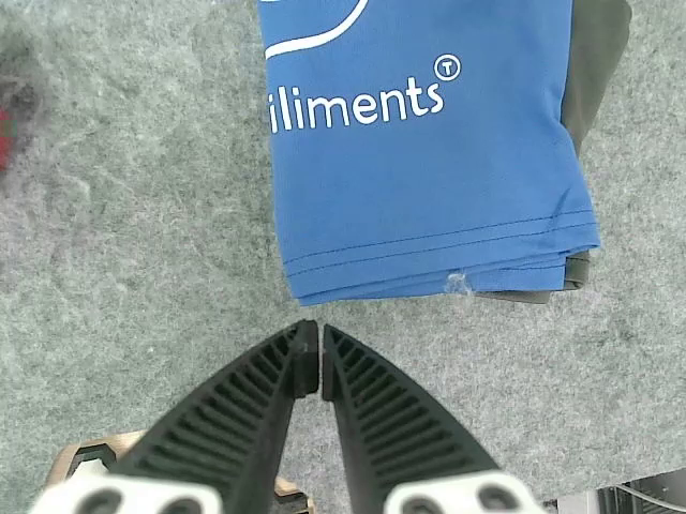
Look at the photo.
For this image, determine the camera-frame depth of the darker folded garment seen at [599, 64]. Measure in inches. 9.5 inches.
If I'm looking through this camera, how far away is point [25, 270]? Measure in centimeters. 23.6 centimeters.
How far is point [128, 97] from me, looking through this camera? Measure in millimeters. 235 millimeters.
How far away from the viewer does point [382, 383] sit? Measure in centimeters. 10.9 centimeters.
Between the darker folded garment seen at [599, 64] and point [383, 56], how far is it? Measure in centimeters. 11.0 centimeters.
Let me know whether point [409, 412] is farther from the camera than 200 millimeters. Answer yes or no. No.
